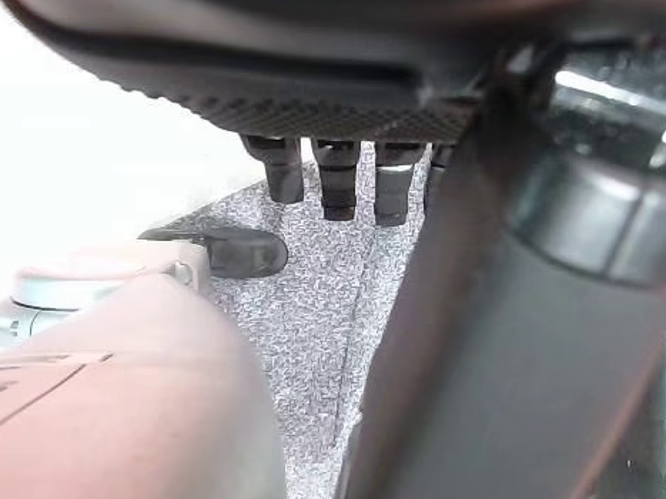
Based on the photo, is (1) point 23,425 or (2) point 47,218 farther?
(2) point 47,218

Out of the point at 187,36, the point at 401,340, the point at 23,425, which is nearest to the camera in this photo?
the point at 187,36

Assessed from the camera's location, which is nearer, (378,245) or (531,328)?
(531,328)

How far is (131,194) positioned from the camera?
59.1cm

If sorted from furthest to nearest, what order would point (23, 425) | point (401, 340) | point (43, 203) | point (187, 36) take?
point (43, 203)
point (23, 425)
point (401, 340)
point (187, 36)

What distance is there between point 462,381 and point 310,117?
0.051 metres

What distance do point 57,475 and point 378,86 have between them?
133 mm

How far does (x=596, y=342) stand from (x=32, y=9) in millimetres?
85

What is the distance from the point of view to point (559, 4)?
0.159ft

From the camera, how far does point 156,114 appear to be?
594 millimetres

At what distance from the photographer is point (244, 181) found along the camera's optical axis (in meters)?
0.620

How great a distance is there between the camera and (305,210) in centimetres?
63.2

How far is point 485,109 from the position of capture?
0.205ft

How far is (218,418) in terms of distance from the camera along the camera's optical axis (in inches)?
6.67

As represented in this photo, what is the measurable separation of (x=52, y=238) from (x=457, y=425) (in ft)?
2.083

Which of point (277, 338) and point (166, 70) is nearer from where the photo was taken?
point (166, 70)

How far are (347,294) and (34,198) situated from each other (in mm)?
425

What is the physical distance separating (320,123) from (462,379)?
50mm

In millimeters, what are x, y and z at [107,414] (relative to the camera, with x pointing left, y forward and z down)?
(76, 151, 56)

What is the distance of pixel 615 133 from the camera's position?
0.053m

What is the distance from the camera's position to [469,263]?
6.2 cm

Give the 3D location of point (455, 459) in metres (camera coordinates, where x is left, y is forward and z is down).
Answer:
(-0.021, 0.072, 0.036)

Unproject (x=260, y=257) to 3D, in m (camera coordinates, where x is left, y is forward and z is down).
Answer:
(0.099, 0.597, 0.012)
